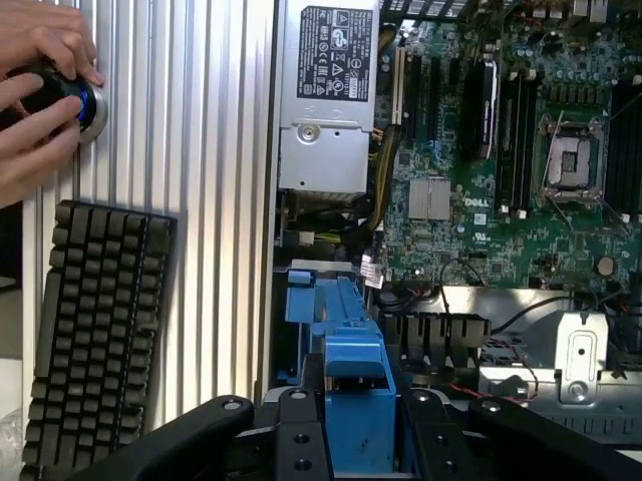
depth reading for the black keyboard @ 96,332: 414 millimeters
the blue carrier @ 356,386 depth estimate: 123 millimeters
the surface at 571,190 observed depth: 433 millimeters
dist the blue carrier @ 356,386 to the black keyboard @ 96,332: 385 millimeters
the surface at 269,414 depth from viewpoint: 110 millimeters
